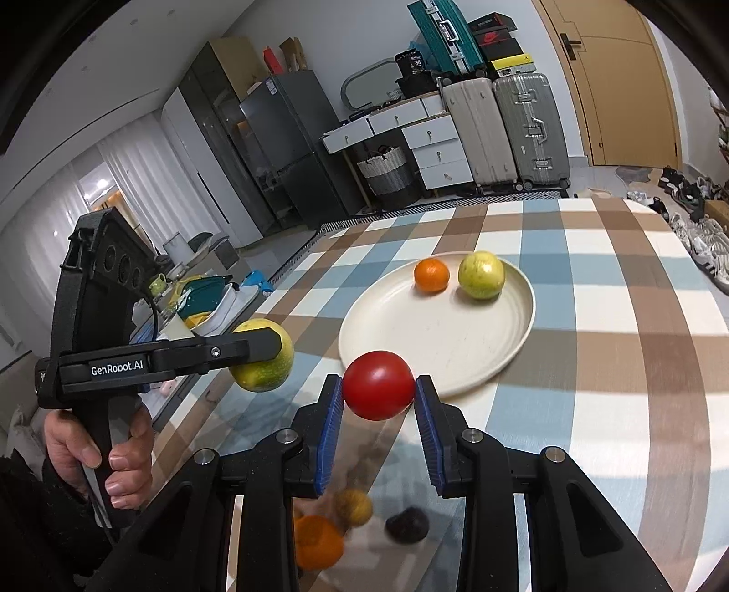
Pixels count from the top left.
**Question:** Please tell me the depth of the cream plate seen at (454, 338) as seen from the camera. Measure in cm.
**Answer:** 23.6

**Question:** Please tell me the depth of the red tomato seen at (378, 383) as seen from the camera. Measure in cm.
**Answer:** 10.4

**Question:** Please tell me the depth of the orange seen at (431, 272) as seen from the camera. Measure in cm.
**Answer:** 27.5

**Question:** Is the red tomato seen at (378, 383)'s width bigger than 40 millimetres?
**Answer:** no

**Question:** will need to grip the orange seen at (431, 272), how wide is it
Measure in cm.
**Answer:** 3.6

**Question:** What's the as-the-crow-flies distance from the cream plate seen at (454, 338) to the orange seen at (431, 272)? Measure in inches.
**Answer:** 2.9

